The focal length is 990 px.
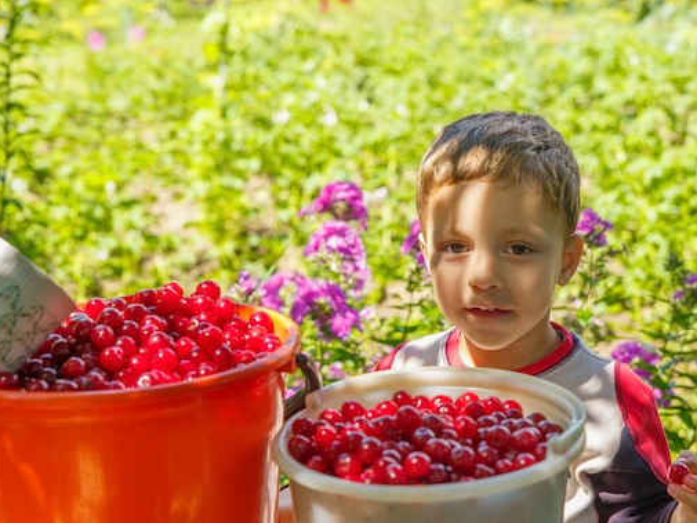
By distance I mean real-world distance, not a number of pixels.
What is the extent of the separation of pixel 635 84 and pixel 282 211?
2.14 metres

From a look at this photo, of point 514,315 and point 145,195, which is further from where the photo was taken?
point 145,195

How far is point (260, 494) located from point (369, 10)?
32.6ft

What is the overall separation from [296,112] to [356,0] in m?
7.46

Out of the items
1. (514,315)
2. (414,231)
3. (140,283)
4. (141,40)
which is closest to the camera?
(514,315)

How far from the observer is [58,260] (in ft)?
14.5

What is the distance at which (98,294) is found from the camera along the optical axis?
4400 mm

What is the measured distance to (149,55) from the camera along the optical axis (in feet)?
28.6

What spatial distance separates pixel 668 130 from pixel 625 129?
220mm

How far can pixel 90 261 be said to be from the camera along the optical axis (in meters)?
4.51

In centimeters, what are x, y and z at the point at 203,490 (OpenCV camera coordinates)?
(-20, 32, 139)

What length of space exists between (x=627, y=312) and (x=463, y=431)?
109 inches

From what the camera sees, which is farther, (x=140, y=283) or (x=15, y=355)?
(x=140, y=283)

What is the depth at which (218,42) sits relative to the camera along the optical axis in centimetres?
534

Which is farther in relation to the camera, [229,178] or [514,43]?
[514,43]

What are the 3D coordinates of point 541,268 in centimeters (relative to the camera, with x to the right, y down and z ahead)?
(31, 1, 158)

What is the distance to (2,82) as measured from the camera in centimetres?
350

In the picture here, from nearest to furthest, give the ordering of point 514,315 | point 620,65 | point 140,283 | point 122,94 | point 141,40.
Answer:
1. point 514,315
2. point 140,283
3. point 620,65
4. point 122,94
5. point 141,40

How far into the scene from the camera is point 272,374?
1467 millimetres

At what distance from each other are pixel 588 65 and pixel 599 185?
69.1 inches

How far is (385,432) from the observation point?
4.22ft

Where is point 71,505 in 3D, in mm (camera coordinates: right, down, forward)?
(-370, 326, 1331)

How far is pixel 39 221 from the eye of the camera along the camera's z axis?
13.1ft
